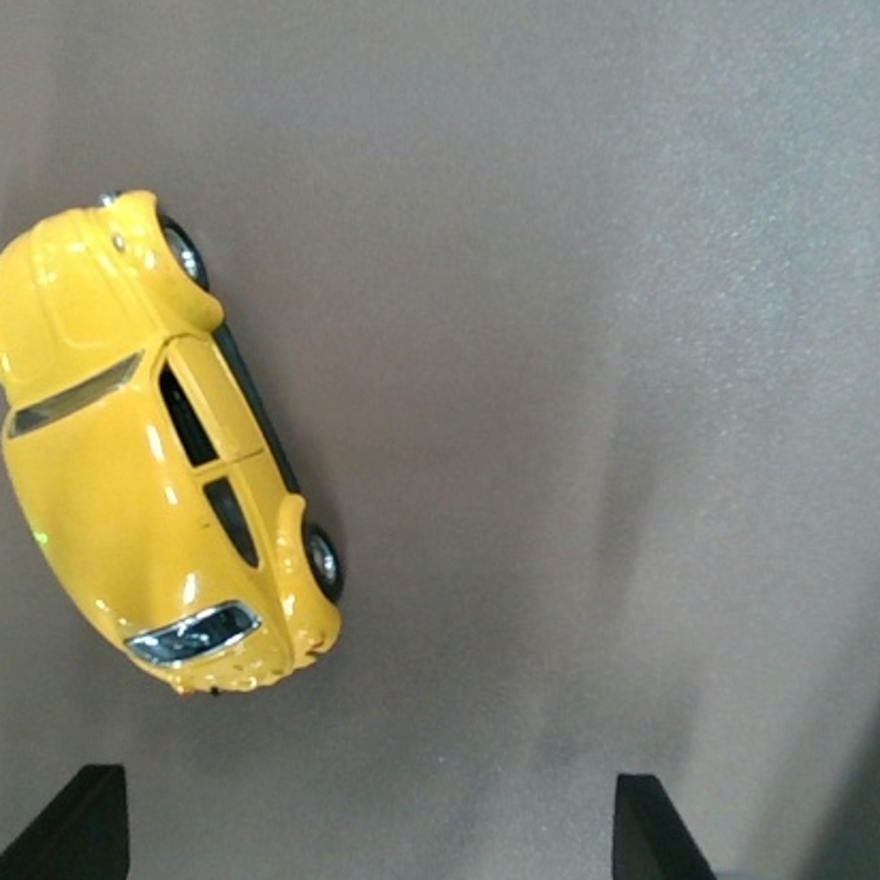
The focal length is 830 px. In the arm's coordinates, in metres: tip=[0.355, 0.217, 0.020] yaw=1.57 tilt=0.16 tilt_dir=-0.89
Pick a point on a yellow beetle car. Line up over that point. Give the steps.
Yellow beetle car: at (163, 503)
Where the gripper would land: (393, 753)
Error right in the picture ~ -0.034 m
Error up in the picture ~ 0.066 m
Picture right, in the arm's axes = (cos(yaw), sin(yaw)) = (cos(1.57), sin(1.57)) = (0.001, 1.000)
Picture up, in the arm's axes = (-sin(yaw), cos(yaw)) = (-1.000, 0.001)
Move = error right * picture right + error up * picture up = -0.034 * (0.001, 1.000) + 0.066 * (-1.000, 0.001) = (-0.066, -0.034) m
New position = tip + move = (0.355, 0.217) + (-0.066, -0.034) = (0.289, 0.183) m
Length of the move = sqrt((-0.066)**2 + (-0.034)**2) = 0.074 m
Lined up already (within 0.02 m)? 0.074 >= 0.02, so no
